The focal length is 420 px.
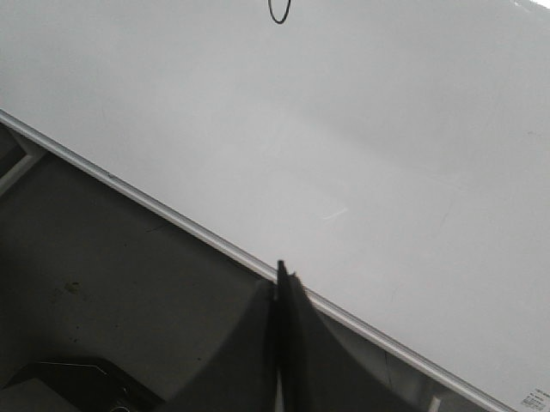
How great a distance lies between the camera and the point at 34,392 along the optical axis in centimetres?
79.4

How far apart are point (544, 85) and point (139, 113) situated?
378mm

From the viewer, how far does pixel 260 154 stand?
426 millimetres

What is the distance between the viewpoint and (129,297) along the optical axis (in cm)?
115.9

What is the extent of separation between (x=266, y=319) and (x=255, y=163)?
35.0 cm

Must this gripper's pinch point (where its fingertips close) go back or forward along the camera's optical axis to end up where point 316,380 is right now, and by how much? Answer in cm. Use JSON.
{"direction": "back", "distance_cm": 4.8}

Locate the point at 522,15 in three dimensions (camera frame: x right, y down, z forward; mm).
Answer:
(171, -124, 292)

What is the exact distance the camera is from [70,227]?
4.095 feet

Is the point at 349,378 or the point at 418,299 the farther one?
the point at 418,299

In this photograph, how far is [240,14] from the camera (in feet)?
1.242

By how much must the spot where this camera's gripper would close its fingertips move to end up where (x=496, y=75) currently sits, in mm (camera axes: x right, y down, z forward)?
(161, -121, 197)

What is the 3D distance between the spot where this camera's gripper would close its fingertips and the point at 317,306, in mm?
369

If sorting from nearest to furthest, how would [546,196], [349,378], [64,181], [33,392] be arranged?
[349,378]
[546,196]
[33,392]
[64,181]

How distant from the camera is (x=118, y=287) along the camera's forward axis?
3.840 feet

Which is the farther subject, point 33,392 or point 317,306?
point 33,392

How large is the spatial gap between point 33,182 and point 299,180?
1.174 m

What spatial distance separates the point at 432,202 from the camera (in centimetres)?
37.2

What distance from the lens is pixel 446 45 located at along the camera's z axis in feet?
1.047

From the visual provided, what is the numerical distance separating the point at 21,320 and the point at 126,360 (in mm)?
303

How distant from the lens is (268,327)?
0.286 feet

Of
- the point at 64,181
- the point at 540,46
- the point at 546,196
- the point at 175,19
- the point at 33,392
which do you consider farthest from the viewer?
the point at 64,181

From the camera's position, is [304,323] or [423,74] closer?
[304,323]

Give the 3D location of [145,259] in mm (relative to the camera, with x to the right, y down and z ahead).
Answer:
(-361, 181, 1210)

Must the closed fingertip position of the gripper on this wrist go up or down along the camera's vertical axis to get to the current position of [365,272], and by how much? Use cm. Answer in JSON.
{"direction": "down", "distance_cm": 4.6}

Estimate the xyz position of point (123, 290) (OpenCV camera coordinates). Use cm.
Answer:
(-40.9, 25.9, 116.7)

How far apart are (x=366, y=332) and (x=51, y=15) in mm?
482

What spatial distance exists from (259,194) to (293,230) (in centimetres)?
5.3
